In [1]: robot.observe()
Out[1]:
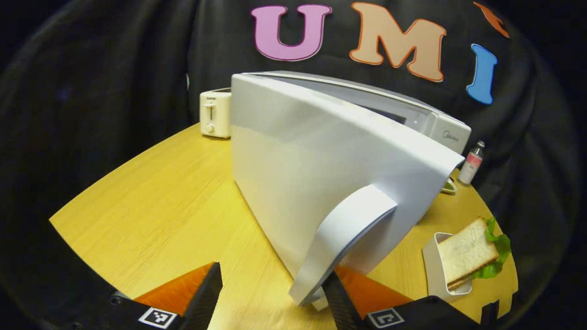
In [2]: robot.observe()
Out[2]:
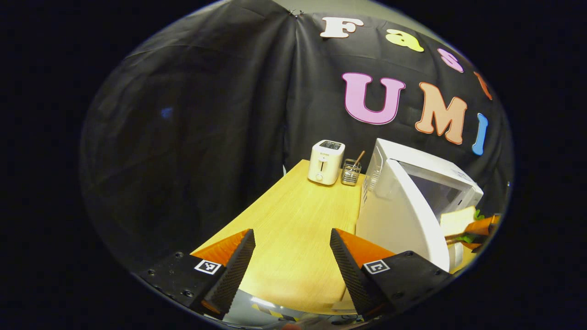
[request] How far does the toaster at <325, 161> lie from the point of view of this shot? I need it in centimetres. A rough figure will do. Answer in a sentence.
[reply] It's 55 cm away.
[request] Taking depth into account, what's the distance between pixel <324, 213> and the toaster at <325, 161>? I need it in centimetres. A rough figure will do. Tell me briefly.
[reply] Around 22 cm.
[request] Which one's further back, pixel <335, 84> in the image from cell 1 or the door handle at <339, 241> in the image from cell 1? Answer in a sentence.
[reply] That's pixel <335, 84> in the image from cell 1.
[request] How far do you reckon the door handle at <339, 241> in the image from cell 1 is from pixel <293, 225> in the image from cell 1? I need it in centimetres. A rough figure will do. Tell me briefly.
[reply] Around 11 cm, point to point.
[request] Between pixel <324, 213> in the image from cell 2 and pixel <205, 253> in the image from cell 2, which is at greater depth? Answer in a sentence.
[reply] The farther one is pixel <324, 213> in the image from cell 2.
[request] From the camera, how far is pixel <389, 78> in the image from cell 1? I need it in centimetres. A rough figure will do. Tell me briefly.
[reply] Approximately 59 cm.
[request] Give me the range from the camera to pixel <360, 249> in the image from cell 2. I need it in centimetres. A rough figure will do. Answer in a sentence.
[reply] Its depth is about 9 cm.
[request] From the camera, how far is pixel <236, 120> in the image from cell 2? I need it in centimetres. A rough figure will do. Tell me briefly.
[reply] Maybe 49 cm.
